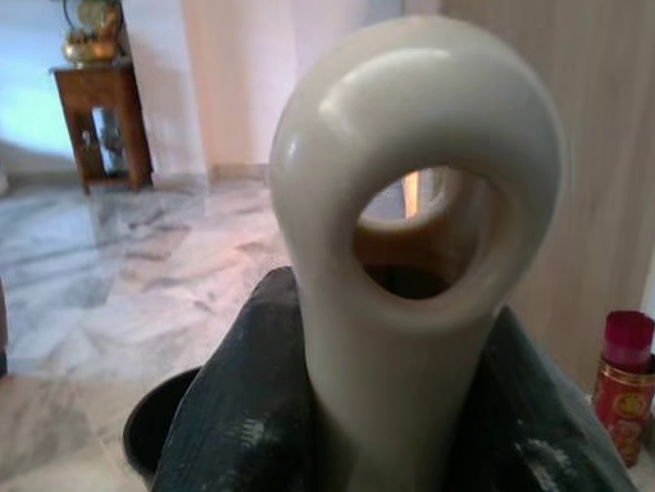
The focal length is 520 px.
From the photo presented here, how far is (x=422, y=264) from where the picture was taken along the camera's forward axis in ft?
0.215

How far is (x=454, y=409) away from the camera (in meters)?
0.062

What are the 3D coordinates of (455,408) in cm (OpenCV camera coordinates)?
(1.6, 2.0, 6.3)

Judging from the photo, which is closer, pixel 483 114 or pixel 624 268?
pixel 483 114

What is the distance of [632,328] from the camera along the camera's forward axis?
0.892m

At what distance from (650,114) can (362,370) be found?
3.399ft

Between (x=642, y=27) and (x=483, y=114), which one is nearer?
(x=483, y=114)

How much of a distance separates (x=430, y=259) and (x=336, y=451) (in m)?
0.027

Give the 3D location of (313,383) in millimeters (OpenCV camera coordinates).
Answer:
(-2, 16, 62)

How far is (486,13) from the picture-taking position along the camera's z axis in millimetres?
863

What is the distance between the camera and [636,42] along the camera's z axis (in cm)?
85.6

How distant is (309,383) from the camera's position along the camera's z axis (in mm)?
62

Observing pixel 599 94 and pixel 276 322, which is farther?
pixel 599 94

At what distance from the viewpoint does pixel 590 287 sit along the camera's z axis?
1.048m

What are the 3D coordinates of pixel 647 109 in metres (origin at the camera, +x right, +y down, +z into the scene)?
(0.556, -0.237, 0.893)

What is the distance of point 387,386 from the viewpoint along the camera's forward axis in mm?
57

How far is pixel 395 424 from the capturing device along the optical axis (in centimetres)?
6.0

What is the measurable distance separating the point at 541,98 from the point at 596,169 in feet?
3.292

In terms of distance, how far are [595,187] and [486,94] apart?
3.351 feet

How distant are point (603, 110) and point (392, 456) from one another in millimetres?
996

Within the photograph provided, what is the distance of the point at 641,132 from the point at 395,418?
3.391 ft
